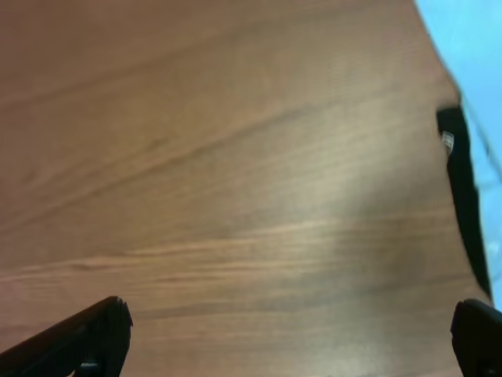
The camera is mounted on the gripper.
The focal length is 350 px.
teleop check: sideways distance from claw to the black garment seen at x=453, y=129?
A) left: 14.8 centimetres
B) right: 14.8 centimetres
B) right: 14.8 centimetres
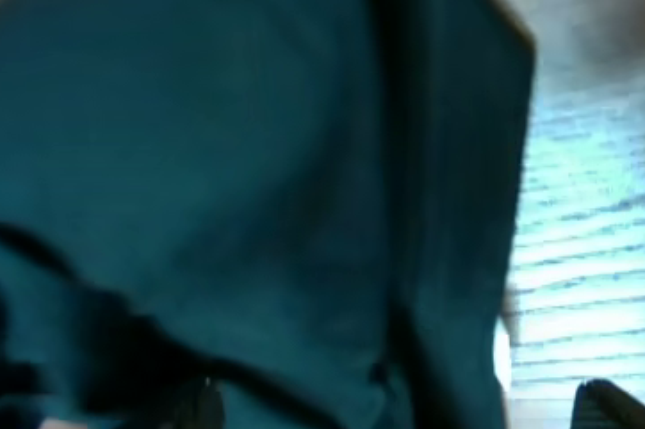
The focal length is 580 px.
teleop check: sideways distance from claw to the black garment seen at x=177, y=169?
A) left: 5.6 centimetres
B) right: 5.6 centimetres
A) left: 5.6 centimetres
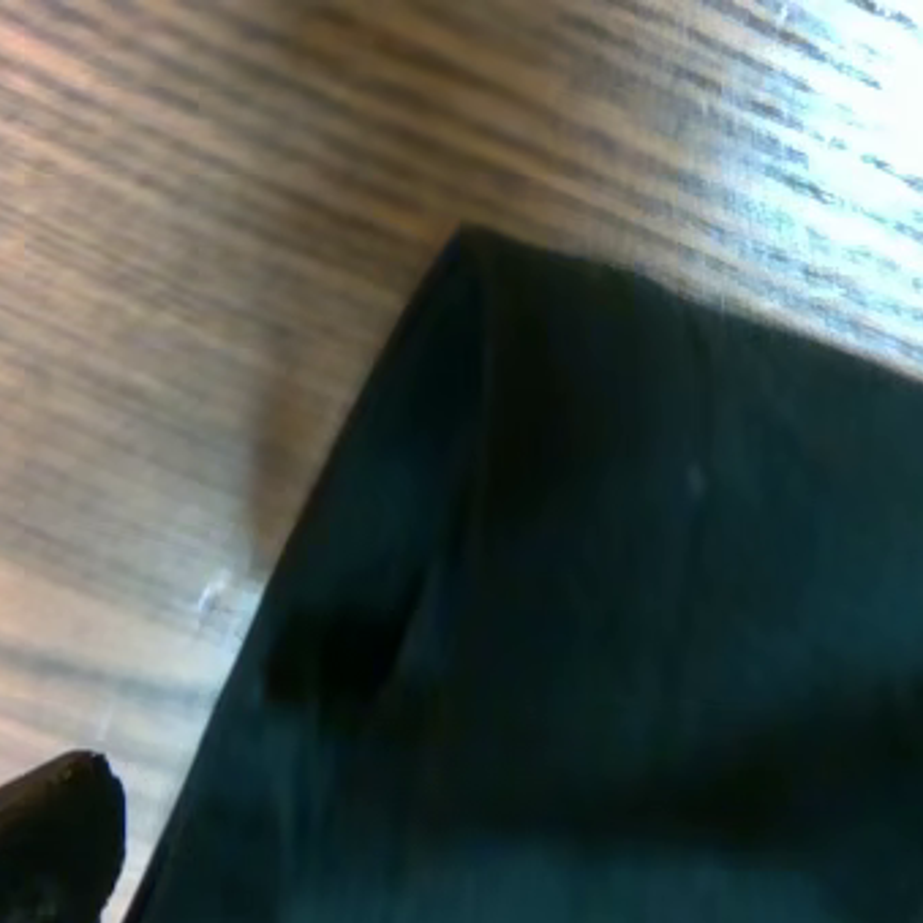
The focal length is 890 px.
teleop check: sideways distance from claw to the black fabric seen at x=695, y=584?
Right: 1.9 centimetres.
